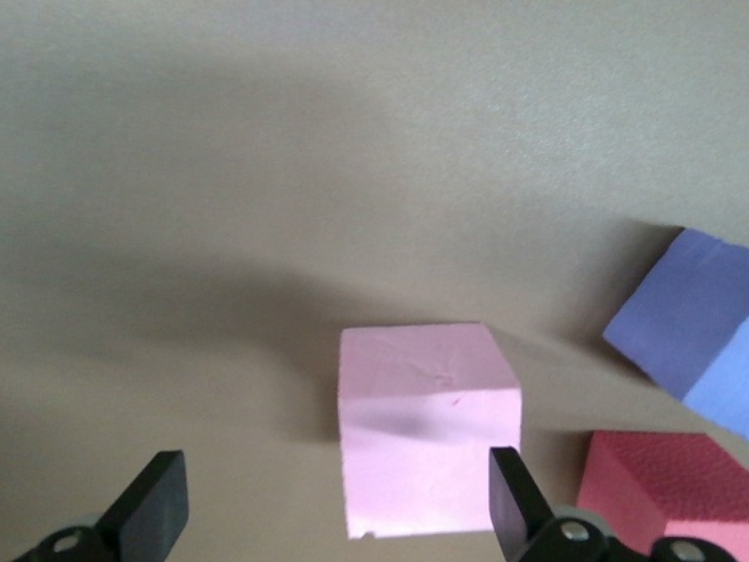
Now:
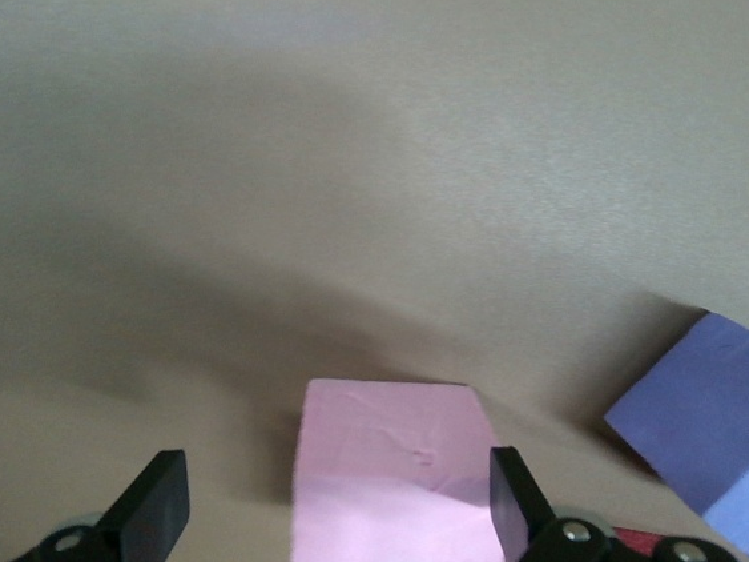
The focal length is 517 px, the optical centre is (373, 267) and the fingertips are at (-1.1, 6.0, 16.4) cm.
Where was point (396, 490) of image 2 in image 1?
[423, 405]
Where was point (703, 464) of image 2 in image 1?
[681, 359]
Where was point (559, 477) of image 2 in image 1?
[569, 392]
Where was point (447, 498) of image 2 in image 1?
[467, 408]
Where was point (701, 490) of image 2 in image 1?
[681, 380]
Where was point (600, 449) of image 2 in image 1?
[600, 362]
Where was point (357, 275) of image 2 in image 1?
[365, 240]
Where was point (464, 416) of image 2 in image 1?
[478, 347]
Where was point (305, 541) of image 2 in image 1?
[351, 456]
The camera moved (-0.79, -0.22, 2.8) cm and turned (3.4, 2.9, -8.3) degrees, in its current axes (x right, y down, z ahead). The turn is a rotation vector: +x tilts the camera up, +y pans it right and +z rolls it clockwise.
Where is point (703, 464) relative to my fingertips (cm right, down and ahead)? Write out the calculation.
Match in image 1: (681, 359)
Lens distortion: small
Corrected for the turn = (681, 359) rotated by (-3.4, -2.9, 8.3) degrees = (633, 429)
Parallax in x = 633 - 703 = -70 px
Pixels from centre = 633 - 373 = 260 px
Depth = (focal length * move right - pixels from centre * move ahead) / parallax = (517 * (-0.79) - 260 * 2.8) / (-70) = (-408.43 - 728) / (-70) = -1136.43 / (-70) = 16.2 cm
Right of the camera ≈ 10.5 cm
Down from the camera ≈ 6.3 cm
Offset = (right, down, depth) - fingertips = (10.5, 6.3, 16.2) - (-1.1, 6.0, 16.4) = (11.6, 0.3, -0.2) cm
Between the fingers? no
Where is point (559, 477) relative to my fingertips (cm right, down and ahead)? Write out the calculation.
Match in image 1: (569, 392)
Lens distortion: small
Corrected for the turn = (569, 392) rotated by (-3.4, -2.9, 8.3) degrees = (521, 448)
Parallax in x = 521 - 559 = -38 px
Pixels from centre = 521 - 373 = 148 px
Depth = (focal length * move right - pixels from centre * move ahead) / parallax = (517 * (-0.79) - 148 * 2.8) / (-38) = (-408.43 - 414.4) / (-38) = -822.83 / (-38) = 21.7 cm
Right of the camera ≈ 7.9 cm
Down from the camera ≈ 8.9 cm
Offset = (right, down, depth) - fingertips = (7.9, 8.9, 21.7) - (-1.1, 6.0, 16.4) = (9.0, 2.9, 5.3) cm
Between the fingers? no
